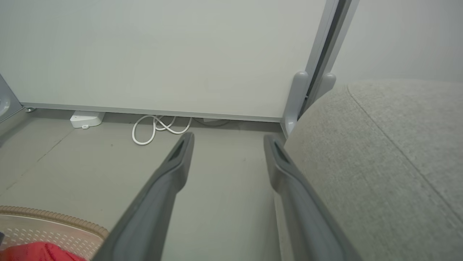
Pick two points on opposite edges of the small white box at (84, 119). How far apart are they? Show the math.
Actual size ≈ 10.2 cm
Edge pixels: (70, 119), (101, 120)
Size in pixels = √((101 - 70)² + (120 - 119)²) = 31 px
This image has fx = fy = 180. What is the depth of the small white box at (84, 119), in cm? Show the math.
Distance from the camera = focal length · actual size / size in pixels = 180 · 10.2 / 31 = 59.2 cm
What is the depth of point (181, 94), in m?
0.547
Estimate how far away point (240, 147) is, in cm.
58.5
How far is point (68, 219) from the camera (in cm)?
24.1
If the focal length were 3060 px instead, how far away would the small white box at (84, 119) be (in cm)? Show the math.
Distance from the camera = focal length · actual size / size in pixels = 3060 · 10.2 / 31 = 1006.8 cm
